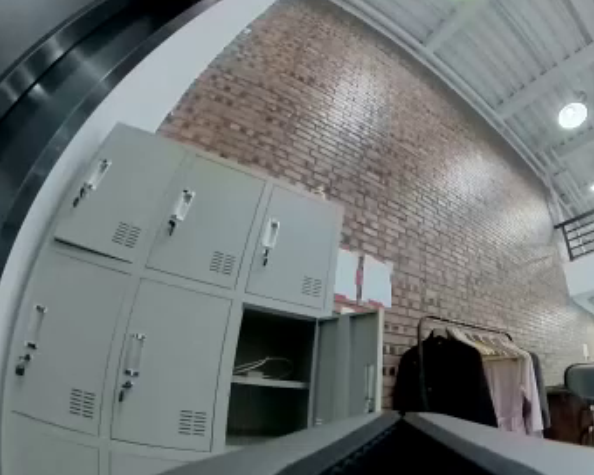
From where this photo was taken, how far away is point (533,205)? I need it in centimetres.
Its depth is about 317.7 cm.
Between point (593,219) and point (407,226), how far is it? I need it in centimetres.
Roughly 517.6 cm in a straight line.
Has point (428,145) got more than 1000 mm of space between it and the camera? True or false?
True.
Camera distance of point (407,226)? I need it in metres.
It's roughly 1.787 m from the lens.
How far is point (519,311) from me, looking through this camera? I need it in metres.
About 1.913 m from the camera.
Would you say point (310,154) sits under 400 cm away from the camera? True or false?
True.
